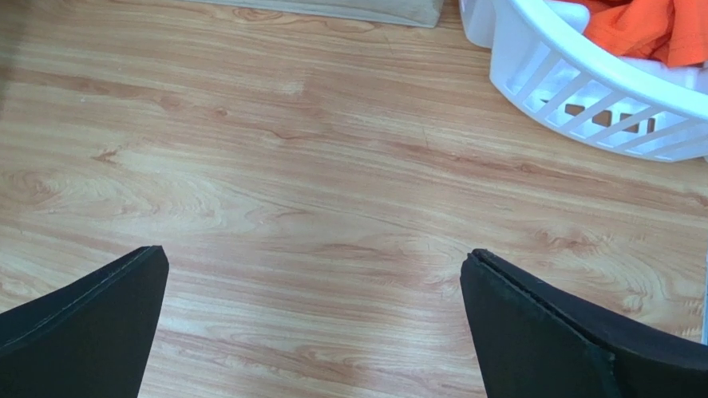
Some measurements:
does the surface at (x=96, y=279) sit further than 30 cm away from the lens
no
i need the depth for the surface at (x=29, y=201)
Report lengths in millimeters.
437 mm
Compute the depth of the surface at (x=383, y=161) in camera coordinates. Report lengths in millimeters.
440 mm
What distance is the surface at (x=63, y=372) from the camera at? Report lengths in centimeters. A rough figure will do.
9 cm
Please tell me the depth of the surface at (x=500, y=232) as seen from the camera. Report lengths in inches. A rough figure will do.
17 in
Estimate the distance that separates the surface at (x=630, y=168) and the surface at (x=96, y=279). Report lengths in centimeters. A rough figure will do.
43 cm
